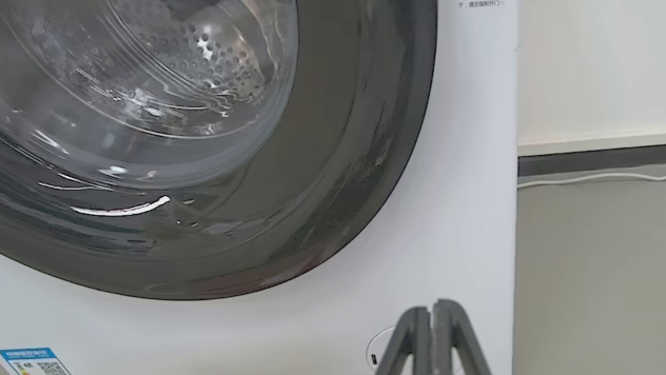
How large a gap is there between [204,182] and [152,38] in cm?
11.7

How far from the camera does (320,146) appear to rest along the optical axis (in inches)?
14.65

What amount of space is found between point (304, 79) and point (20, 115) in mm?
263

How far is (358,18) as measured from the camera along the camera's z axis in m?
0.326

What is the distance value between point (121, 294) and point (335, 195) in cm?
23.7

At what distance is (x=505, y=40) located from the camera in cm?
34.0

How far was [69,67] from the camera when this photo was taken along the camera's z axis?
1.506 ft

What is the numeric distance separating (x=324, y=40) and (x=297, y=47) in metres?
0.022

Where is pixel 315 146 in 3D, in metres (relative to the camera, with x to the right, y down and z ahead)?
(-0.011, -0.028, 0.374)

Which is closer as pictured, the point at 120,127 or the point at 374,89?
the point at 374,89

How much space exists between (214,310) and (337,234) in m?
0.186

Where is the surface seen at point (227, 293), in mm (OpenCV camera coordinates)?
(-90, 93, 462)

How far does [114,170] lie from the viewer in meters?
0.467

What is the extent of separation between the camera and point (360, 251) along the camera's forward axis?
450 mm

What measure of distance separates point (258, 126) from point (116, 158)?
13.9 cm

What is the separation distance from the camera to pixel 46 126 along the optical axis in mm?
474

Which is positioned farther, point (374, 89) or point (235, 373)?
point (235, 373)

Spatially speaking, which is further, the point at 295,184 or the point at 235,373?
the point at 235,373

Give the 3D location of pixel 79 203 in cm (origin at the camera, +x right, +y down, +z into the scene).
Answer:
(-20.9, 1.5, 47.0)

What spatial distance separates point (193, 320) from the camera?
53.7 cm

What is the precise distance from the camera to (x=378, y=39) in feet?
1.075
